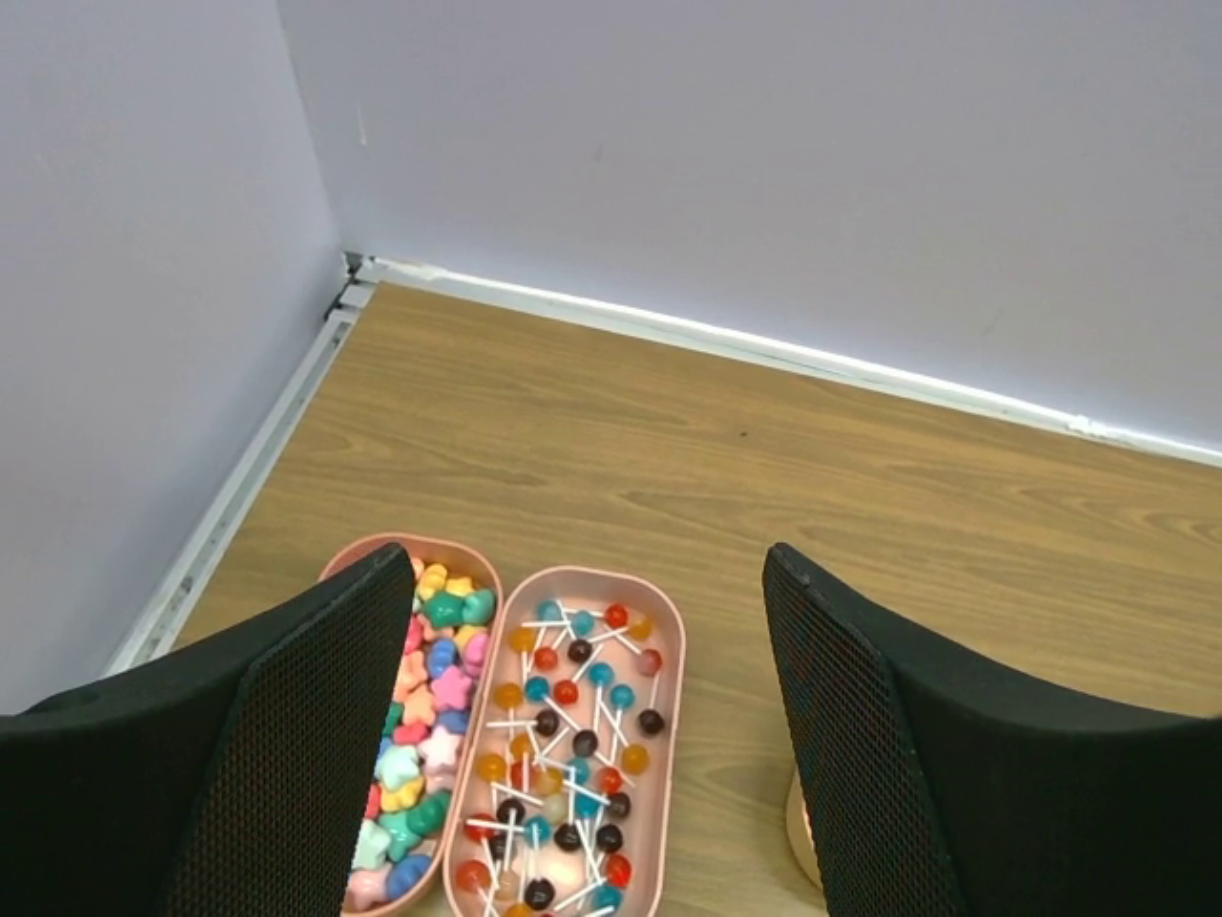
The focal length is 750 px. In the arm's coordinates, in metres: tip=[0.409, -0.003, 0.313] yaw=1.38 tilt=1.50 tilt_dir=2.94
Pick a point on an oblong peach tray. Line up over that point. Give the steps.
Oblong peach tray: pixel (579, 587)
Spot straight below the gripper: (545, 828)
Error right in the image: about 0.013 m
Error up in the image: about 0.129 m
Image right, in the arm's axes = (cos(yaw), sin(yaw)) = (cos(1.38), sin(1.38)) = (0.190, 0.982)
Image up, in the arm's axes = (-sin(yaw), cos(yaw)) = (-0.982, 0.190)
Move = error right * image right + error up * image up = 0.013 * (0.190, 0.982) + 0.129 * (-0.982, 0.190) = (-0.124, 0.037) m
New position = tip + move = (0.409, -0.003) + (-0.124, 0.037) = (0.285, 0.034) m
Length of the move = sqrt((-0.124)^2 + 0.037^2) = 0.129 m
Already lined up (within 0.02 m)? 0.129 >= 0.02, so no
